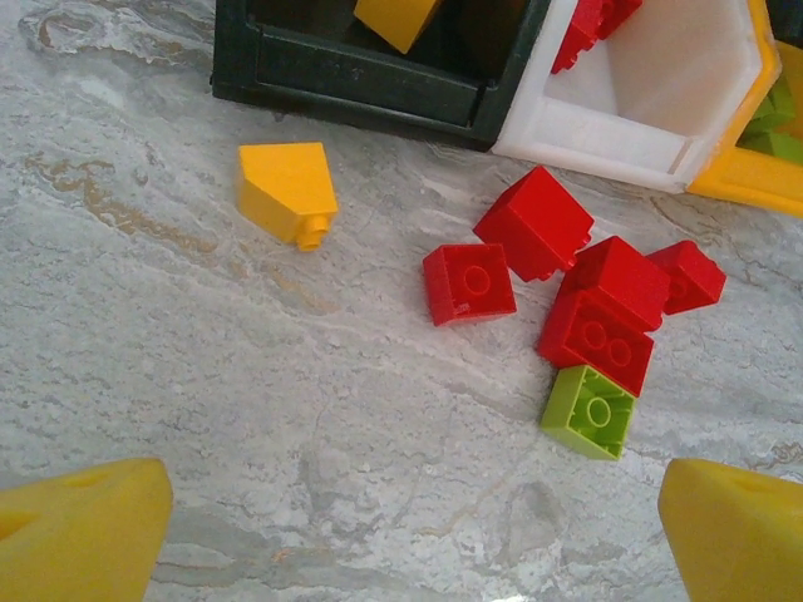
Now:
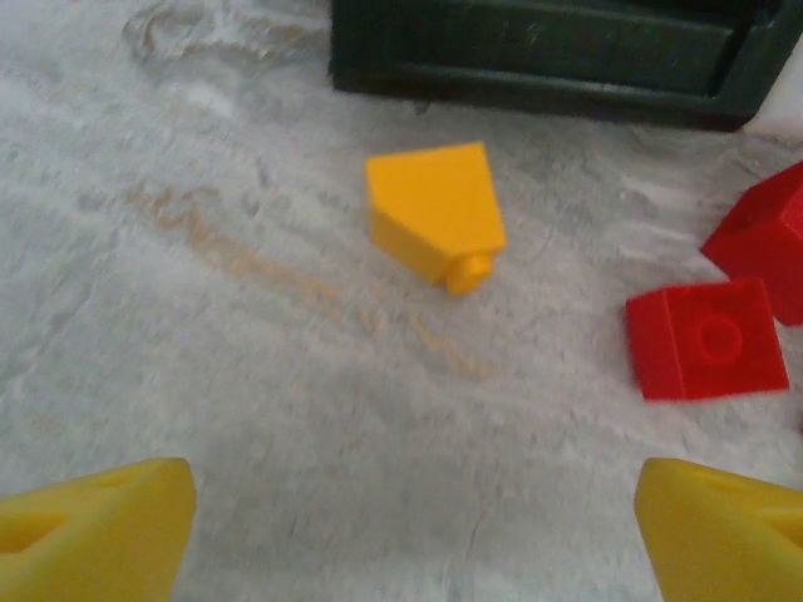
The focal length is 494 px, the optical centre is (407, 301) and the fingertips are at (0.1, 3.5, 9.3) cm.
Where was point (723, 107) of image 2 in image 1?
[476, 135]
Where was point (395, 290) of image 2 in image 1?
[258, 248]
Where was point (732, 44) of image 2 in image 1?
[477, 97]
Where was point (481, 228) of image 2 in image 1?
[321, 199]
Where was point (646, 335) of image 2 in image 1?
[434, 280]
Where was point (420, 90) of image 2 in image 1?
[279, 104]
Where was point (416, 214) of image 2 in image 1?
[276, 186]
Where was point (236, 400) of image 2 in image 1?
[129, 327]
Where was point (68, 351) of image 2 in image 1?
out of view
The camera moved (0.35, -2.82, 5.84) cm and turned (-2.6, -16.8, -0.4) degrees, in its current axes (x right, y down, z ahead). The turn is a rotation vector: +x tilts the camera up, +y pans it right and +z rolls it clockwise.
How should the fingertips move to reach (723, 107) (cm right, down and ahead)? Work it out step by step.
Match in image 1: (476, 135)
Lens distortion: small
With the camera's turn undone = (476, 135) rotated by (2.6, 16.8, 0.4) degrees = (639, 94)
Parallax in x = 639 - 723 = -84 px
Pixels from centre = 639 - 407 = 232 px
Depth = (focal length × move right - pixels from centre × move ahead) / parallax = (494 × 0.35 - 232 × 5.84) / (-84) = (172.9 - 1354.88) / (-84) = -1181.98 / (-84) = 14.1 cm
Right of the camera ≈ 9.2 cm
Down from the camera ≈ -5.6 cm
Offset = (right, down, depth) - fingertips = (9.2, -5.6, 14.1) - (0.1, 3.5, 9.3) = (9.1, -9.1, 4.8) cm
Between the fingers? no
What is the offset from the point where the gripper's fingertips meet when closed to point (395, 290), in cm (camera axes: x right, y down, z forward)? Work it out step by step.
Match in image 1: (258, 248)
Lens distortion: small
With the camera's turn undone = (258, 248) rotated by (2.6, 16.8, 0.4) degrees = (407, 227)
Parallax in y = 227 - 290 = -63 px
Pixels from centre = 227 - 301 = -74 px
Depth = (focal length × move down - pixels from centre × move ahead) / parallax = (494 × (-2.82) - (-74) × 5.84) / (-63) = (-1393.08 - (-432.16)) / (-63) = -960.92 / (-63) = 15.3 cm
Right of the camera = (x - centre x) × depth / focal length = (395 - 407) × 15.3 / 494 = -0.4 cm
Down from the camera = (y - centre y) × depth / focal length = (290 - 301) × 15.3 / 494 = -0.3 cm
Offset = (right, down, depth) - fingertips = (-0.4, -0.3, 15.3) - (0.1, 3.5, 9.3) = (-0.5, -3.8, 6.0) cm
Between the fingers? no
